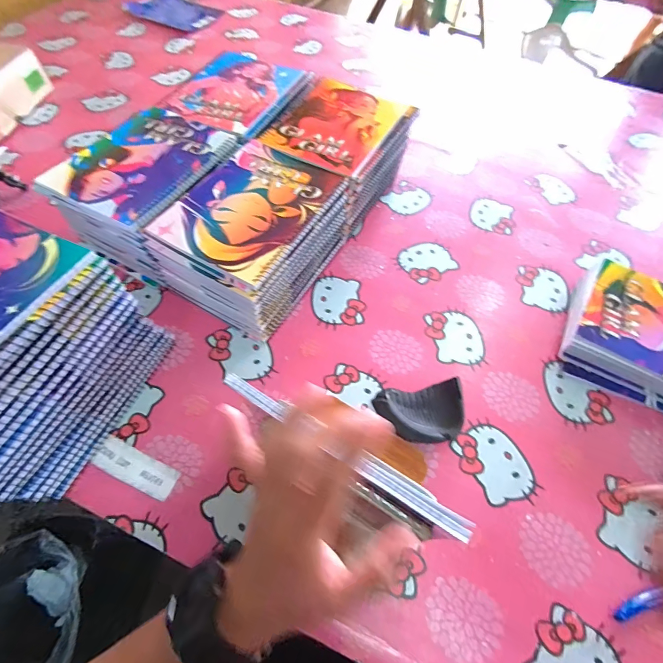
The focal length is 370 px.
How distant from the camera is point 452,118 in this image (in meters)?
0.778

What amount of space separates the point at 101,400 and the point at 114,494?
3.77 inches

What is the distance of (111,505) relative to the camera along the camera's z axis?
0.366 meters

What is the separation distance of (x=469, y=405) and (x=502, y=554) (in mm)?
152

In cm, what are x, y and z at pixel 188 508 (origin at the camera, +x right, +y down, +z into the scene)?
(-14.4, 17.8, 36.9)

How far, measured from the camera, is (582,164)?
700 mm

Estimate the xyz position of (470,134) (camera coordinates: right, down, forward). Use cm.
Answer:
(28.6, -40.3, 75.1)

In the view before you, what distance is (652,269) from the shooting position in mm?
567

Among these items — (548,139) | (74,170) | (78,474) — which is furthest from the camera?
(548,139)

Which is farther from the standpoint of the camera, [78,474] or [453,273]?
[453,273]

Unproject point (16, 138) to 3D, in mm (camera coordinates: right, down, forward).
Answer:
(-571, -349, 665)

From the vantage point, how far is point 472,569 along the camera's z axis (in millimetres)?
353

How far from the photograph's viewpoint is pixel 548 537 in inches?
14.55

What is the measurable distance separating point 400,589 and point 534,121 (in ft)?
2.975

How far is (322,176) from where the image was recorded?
1.511ft

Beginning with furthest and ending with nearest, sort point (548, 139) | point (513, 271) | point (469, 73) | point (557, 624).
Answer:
point (469, 73)
point (548, 139)
point (513, 271)
point (557, 624)

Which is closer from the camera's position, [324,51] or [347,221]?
[347,221]

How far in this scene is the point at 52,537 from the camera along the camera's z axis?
31.69 inches

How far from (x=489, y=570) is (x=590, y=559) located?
101mm

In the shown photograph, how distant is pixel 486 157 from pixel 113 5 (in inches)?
41.65

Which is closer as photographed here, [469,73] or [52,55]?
[52,55]

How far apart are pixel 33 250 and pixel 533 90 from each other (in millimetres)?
1117

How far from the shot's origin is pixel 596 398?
44.6 centimetres
